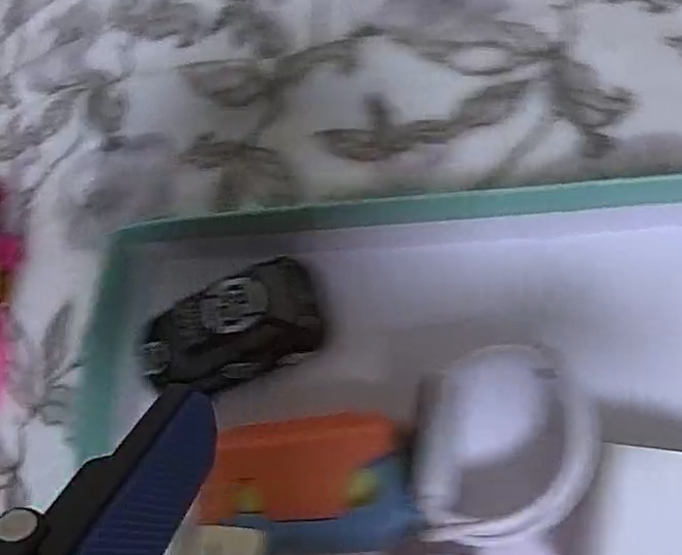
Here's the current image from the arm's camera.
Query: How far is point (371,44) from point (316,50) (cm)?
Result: Roughly 2.5 centimeters.
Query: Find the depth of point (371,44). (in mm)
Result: Roughly 250 millimeters.
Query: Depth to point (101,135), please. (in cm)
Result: Roughly 29.2 centimeters.
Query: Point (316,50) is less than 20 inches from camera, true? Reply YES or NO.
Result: YES.
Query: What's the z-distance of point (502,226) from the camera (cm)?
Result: Roughly 19.8 centimeters.
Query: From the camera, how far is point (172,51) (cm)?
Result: Roughly 29.3 centimeters.
